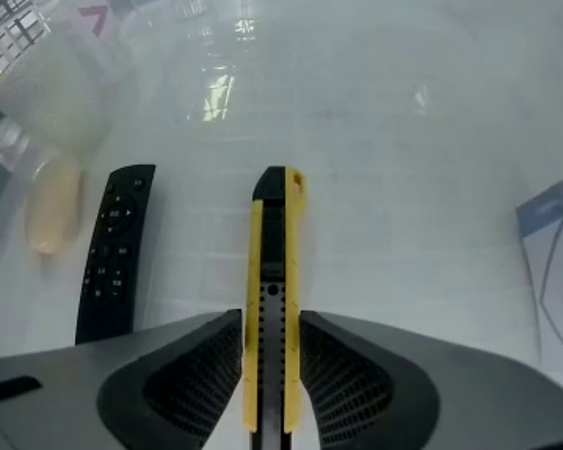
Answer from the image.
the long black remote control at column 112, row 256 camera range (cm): 12
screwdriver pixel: screwdriver not visible
